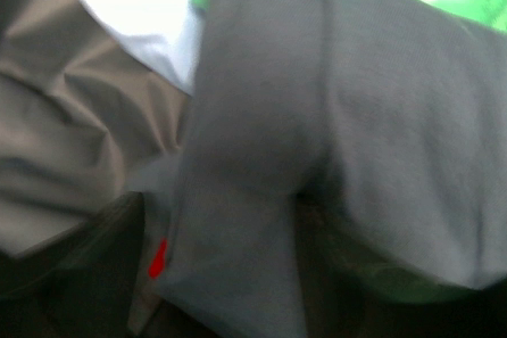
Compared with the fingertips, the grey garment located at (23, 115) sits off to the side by 11.5 cm left.
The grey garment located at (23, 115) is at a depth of 25.3 cm.
